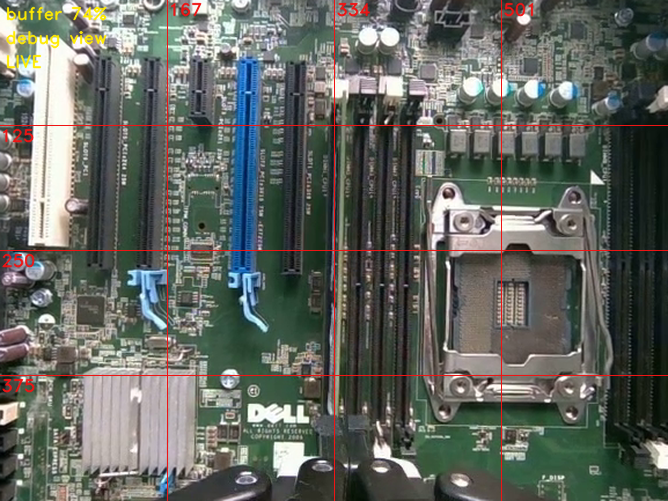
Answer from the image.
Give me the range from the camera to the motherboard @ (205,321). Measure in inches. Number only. 7.8
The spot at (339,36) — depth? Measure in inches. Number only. 8.1
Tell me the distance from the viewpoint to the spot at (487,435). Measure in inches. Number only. 7.9
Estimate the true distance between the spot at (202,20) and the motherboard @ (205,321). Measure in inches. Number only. 5.3
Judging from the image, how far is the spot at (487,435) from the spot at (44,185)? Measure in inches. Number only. 8.6
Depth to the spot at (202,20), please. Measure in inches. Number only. 8.0
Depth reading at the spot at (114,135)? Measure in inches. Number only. 7.6
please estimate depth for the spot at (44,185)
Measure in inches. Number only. 7.2
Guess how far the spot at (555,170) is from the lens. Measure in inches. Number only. 8.1
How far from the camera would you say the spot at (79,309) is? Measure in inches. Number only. 7.6
